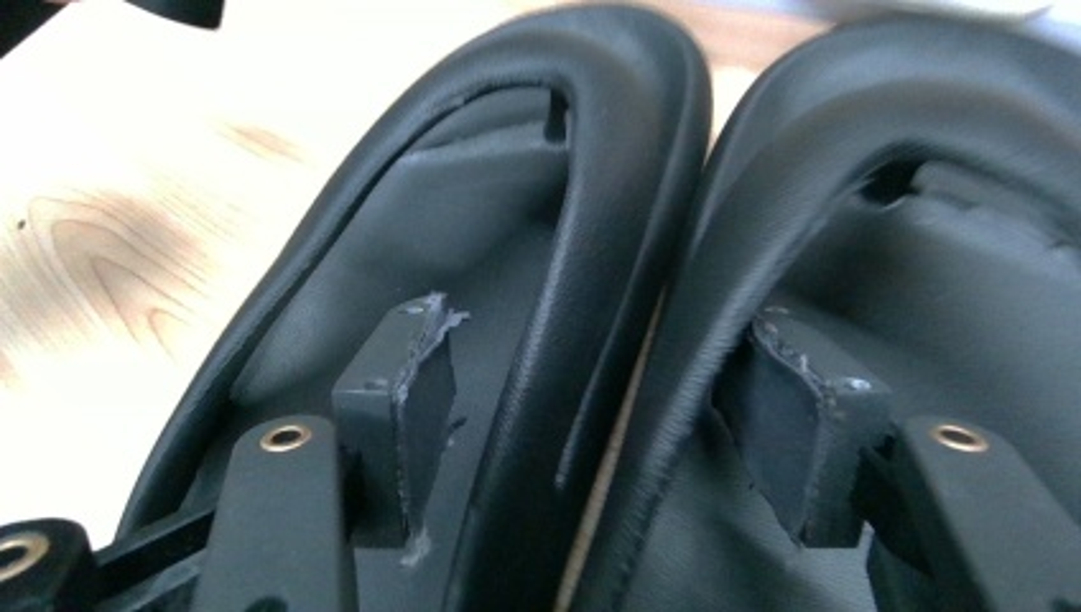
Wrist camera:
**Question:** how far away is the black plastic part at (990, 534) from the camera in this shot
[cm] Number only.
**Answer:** 6.5

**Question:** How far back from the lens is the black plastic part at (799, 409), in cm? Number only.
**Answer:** 9.3

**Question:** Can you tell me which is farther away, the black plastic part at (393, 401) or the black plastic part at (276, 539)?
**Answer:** black plastic part at (393, 401)

